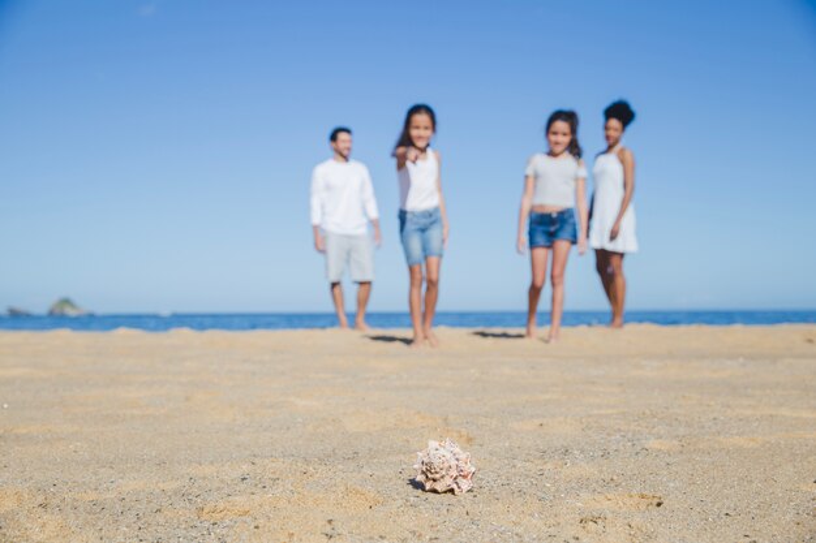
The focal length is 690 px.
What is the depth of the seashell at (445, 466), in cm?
167.7
